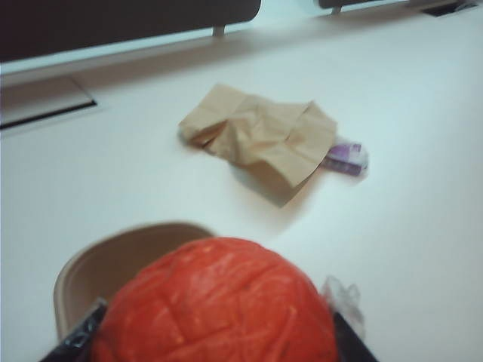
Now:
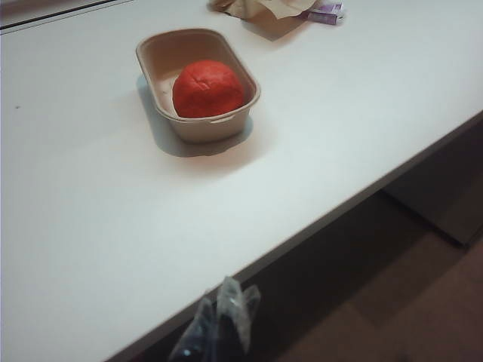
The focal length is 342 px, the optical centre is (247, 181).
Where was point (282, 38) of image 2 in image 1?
[292, 200]
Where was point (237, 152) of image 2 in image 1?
out of view
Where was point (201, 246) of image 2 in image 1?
out of view
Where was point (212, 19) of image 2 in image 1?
[186, 163]
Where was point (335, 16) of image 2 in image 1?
[358, 166]
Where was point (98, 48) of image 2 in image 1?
out of view
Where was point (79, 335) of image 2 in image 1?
out of view
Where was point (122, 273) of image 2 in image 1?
out of view
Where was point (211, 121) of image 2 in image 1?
out of view
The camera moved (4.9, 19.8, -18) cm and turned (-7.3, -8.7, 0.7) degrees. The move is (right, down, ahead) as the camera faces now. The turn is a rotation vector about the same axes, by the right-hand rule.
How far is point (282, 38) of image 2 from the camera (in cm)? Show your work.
Same point in image 1: (292, 200)
Lens distortion: small
Corrected for the turn = (292, 200) rotated by (7.3, 8.7, -0.7) degrees = (346, 155)
Shift in y = 155 - 38 = 117 px
Pixels from centre = 155 - 181 = -26 px
Depth = (focal length * move down - pixels from centre * move ahead) / shift = (342 * 19.8 - (-26) * (-18)) / 117 = (6771.6 - 468) / 117 = 6303.6 / 117 = 53.9 cm
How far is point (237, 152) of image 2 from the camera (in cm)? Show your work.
Same point in image 1: out of view, so can't triangulate
Depth: about 37.1 cm
